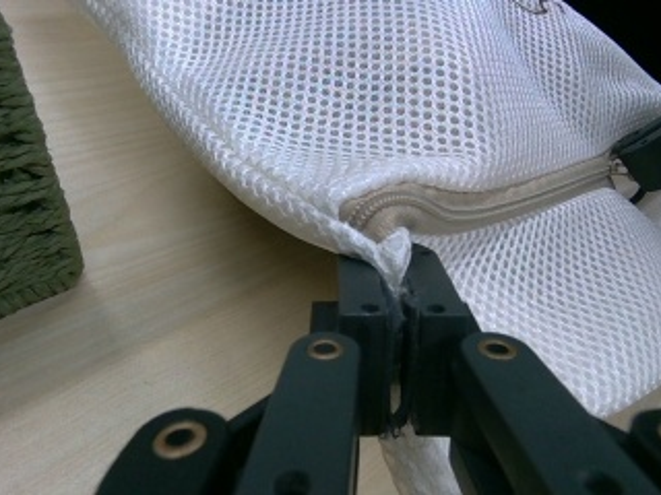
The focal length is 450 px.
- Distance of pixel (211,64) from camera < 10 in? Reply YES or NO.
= YES
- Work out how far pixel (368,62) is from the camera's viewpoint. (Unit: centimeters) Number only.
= 15.1
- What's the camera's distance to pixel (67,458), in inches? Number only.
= 5.4
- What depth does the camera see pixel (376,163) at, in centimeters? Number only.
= 12.8
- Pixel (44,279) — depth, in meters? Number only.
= 0.159
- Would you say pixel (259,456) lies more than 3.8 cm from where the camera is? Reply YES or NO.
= YES
